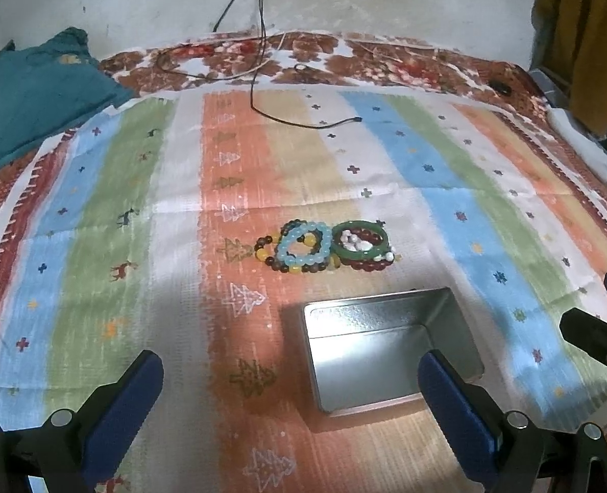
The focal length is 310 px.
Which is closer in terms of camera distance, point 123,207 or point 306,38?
point 123,207

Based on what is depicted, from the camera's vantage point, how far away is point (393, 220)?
1.348 feet

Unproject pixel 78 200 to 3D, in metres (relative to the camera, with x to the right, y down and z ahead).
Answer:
(-0.346, -0.078, 0.392)

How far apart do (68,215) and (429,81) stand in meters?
0.987

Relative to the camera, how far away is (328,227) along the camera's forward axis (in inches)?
14.99

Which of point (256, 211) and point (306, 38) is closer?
point (256, 211)

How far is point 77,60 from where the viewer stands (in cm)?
62.6

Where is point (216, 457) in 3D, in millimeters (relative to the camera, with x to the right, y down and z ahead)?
(-68, 167, 201)

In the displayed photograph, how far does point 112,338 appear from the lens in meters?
0.261

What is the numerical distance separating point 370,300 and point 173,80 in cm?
76.3

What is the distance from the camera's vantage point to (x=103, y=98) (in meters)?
0.583

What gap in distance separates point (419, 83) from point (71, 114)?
0.946 meters

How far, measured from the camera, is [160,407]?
222mm

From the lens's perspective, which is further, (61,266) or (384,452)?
(61,266)

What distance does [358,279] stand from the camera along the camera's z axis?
0.345m

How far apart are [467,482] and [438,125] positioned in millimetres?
691

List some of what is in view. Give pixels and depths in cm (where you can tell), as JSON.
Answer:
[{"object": "teal cushion", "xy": [40, 88]}, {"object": "green bangle", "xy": [360, 245]}, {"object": "empty open metal tin", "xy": [387, 353], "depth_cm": 27.8}, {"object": "black cable", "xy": [288, 122]}, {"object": "striped cloth", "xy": [463, 175], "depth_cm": 50.7}, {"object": "light-blue bead bracelet", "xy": [304, 245]}]

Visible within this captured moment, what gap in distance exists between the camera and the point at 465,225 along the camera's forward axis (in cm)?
41.9
